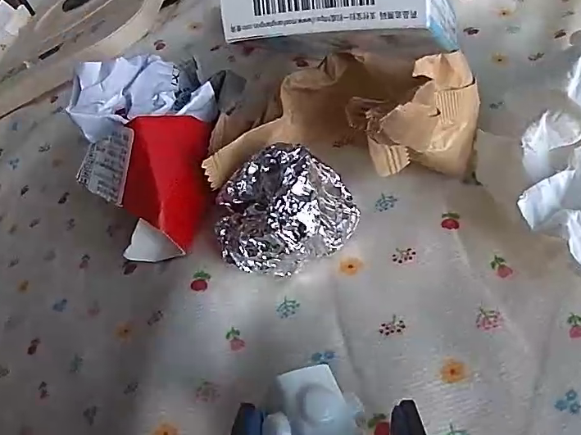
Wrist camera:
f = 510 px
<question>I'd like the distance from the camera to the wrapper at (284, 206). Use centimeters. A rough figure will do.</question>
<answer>14 cm.</answer>
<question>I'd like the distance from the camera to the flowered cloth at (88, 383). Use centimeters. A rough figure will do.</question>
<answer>17 cm.</answer>
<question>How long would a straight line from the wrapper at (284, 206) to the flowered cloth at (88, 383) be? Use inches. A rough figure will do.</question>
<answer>4 in.</answer>
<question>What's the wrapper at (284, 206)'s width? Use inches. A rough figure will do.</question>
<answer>2 in.</answer>
